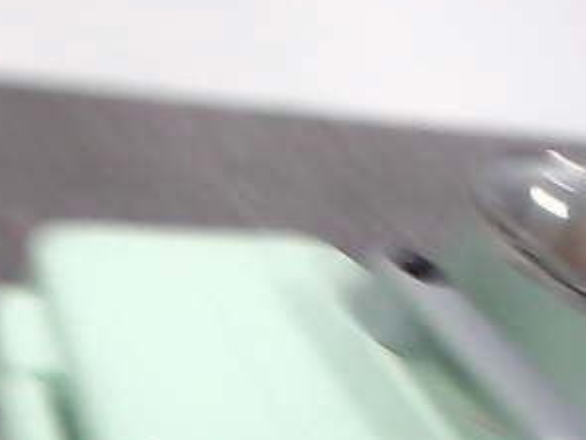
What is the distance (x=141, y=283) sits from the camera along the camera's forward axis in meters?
0.370

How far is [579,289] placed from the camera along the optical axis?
1.186 ft

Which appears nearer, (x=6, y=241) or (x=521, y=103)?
(x=6, y=241)

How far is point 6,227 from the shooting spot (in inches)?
21.28

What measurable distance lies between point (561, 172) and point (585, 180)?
0.011 meters

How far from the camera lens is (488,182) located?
43.3cm

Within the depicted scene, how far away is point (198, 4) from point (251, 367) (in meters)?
0.495

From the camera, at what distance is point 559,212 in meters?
0.442

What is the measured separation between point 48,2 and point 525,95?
0.517m

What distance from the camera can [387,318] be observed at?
37.6cm

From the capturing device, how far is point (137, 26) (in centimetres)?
75.8

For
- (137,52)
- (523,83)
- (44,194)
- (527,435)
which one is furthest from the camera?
(523,83)

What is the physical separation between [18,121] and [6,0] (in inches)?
4.04

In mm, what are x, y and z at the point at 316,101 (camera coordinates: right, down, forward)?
(22, -113, 878)

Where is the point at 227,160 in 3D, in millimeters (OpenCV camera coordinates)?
(-52, -48, 724)

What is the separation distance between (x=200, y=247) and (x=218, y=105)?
0.429 m

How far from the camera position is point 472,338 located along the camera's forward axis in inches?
13.43

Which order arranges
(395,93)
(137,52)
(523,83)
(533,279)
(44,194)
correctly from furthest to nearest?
(523,83) → (395,93) → (137,52) → (44,194) → (533,279)

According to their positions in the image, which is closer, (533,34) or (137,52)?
(137,52)

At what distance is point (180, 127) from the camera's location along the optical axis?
756mm

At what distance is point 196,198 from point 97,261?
28.2 cm

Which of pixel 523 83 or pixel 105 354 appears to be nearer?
pixel 105 354

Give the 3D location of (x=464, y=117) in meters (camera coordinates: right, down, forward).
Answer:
(0.175, -0.105, 0.968)
